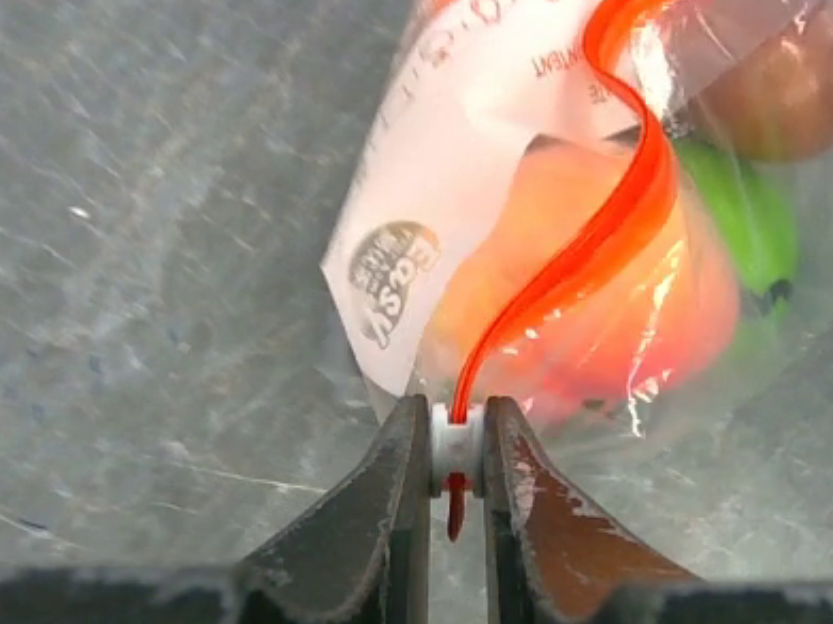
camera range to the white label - 18 cm
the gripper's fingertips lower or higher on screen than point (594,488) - higher
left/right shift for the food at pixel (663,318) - 4 cm right
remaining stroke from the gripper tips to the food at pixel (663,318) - 3 cm
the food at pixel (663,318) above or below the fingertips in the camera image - above
